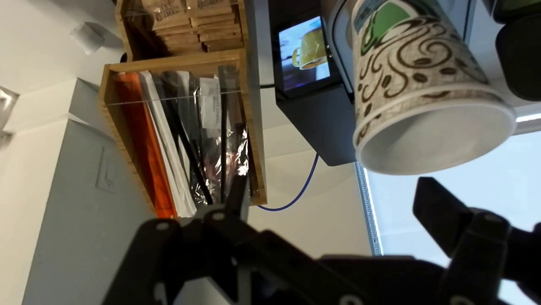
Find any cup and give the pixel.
[422, 72]

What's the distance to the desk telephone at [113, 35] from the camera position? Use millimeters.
desk telephone not found

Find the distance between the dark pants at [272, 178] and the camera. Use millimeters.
not found

